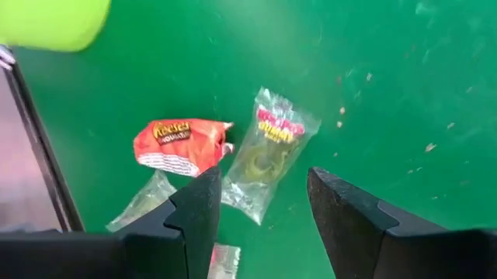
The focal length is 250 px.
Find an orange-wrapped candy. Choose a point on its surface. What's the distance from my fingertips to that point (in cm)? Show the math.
Where the fingertips would meet: pixel (271, 181), depth ≈ 10.9 cm
Orange-wrapped candy: pixel (180, 146), depth ≈ 16.2 cm
Forward = object depth - fingertip depth = 16.2 - 10.9 = 5.3 cm
Right of the fingertips ≈ -5.3 cm
Down from the fingertips ≈ -1.3 cm
Distance = sqrt(forward^2 + right^2 + down^2) = sqrt(5.3^2 + (-5.3)^2 + (-1.3)^2) = 7.6 cm
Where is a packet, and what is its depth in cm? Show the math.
Position in the image: (283, 128)
Edges: (230, 205), (292, 104)
Span in pixels = sqrt((292 - 230)^2 + (205 - 104)^2) = 119 px
True span ≈ 7.3 cm
Distance = focal length * true span / span in pixels = 250 * 7.3 / 119 = 15.3 cm
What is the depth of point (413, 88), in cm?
12.0
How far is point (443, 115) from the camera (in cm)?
11.5
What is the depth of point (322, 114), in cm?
13.9
